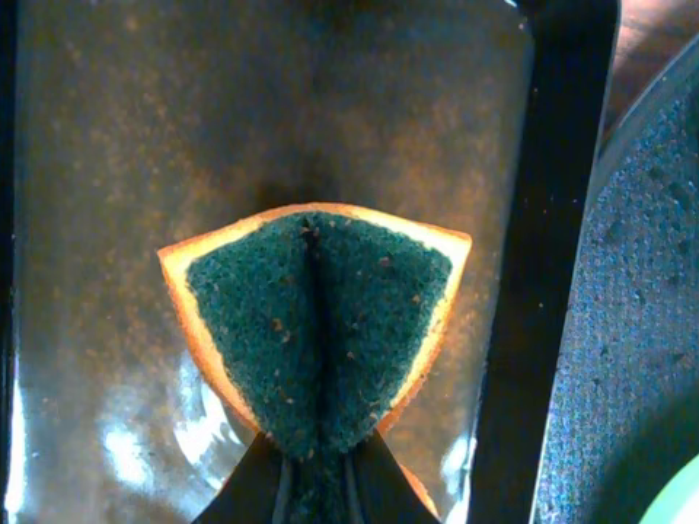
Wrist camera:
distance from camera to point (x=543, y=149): 6.3 in
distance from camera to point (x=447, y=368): 7.2 in
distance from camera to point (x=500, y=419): 6.8 in
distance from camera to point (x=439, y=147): 6.7 in
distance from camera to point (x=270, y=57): 6.3 in
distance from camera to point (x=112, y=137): 6.1 in
